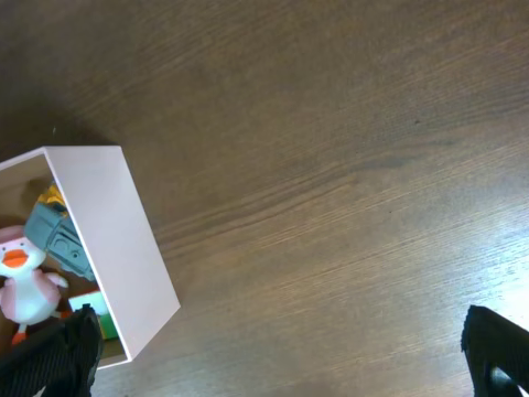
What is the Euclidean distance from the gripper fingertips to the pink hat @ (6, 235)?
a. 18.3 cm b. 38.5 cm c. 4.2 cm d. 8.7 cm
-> b.
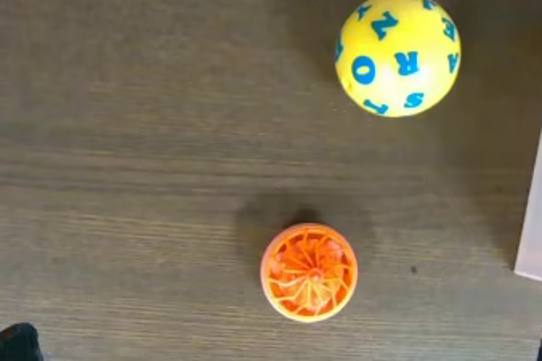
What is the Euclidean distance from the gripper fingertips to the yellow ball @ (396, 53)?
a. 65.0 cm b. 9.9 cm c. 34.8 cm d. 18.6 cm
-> d.
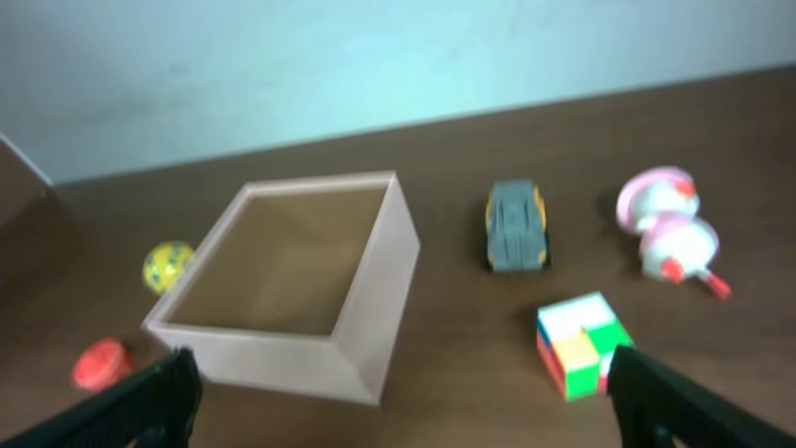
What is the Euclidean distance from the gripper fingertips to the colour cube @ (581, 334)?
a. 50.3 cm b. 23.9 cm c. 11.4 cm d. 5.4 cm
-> b.
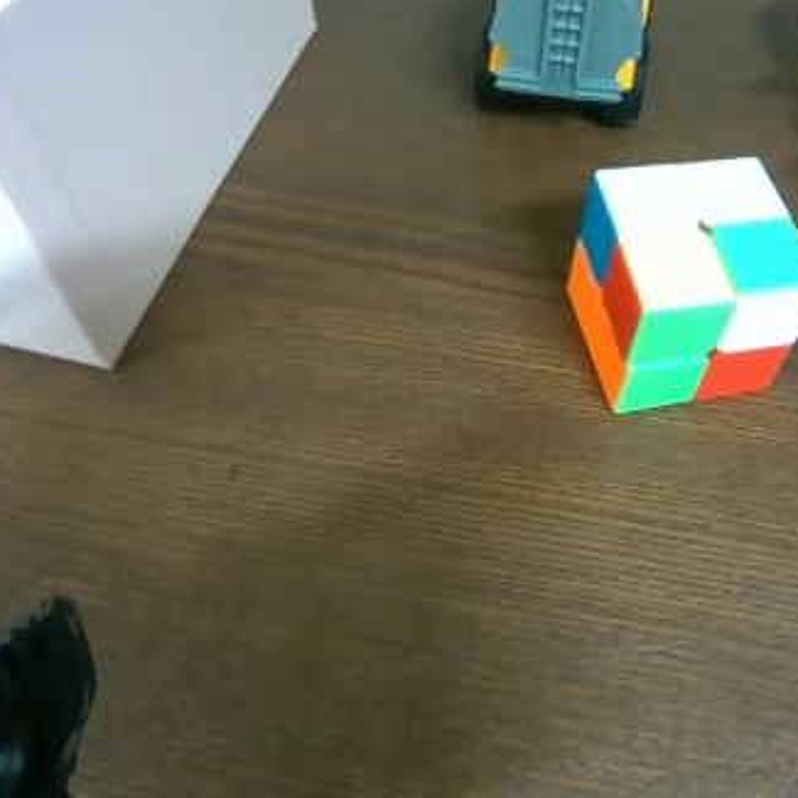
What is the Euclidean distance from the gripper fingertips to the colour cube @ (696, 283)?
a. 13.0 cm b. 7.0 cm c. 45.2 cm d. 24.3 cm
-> a.
